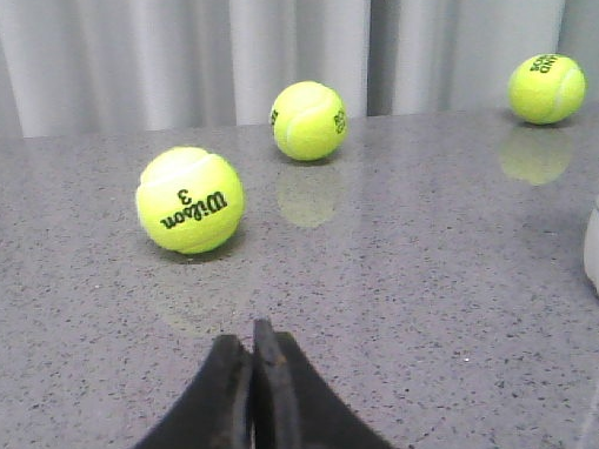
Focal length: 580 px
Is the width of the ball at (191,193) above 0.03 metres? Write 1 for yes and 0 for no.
1

